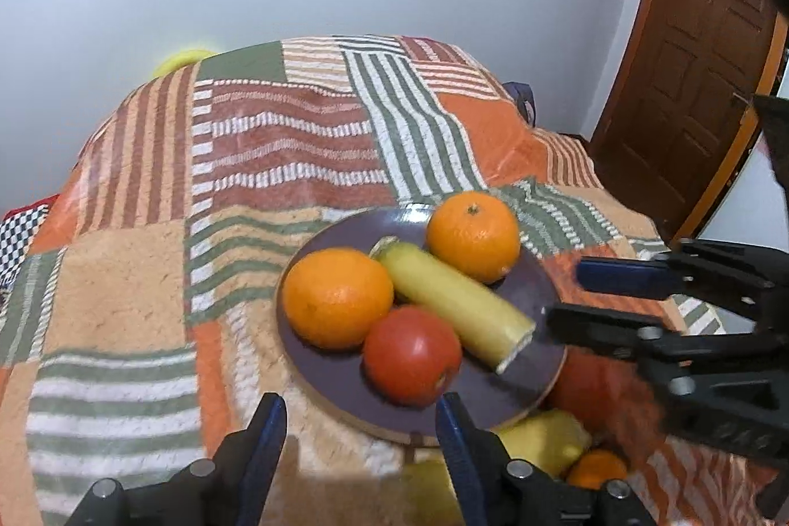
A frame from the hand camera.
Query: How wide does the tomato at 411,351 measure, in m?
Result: 0.047 metres
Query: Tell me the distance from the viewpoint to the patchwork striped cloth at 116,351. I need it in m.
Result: 0.194 metres
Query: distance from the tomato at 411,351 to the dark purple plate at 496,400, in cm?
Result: 6.7 centimetres
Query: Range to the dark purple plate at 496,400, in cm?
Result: 18.5 centimetres
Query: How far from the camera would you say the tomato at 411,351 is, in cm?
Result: 16.1 centimetres
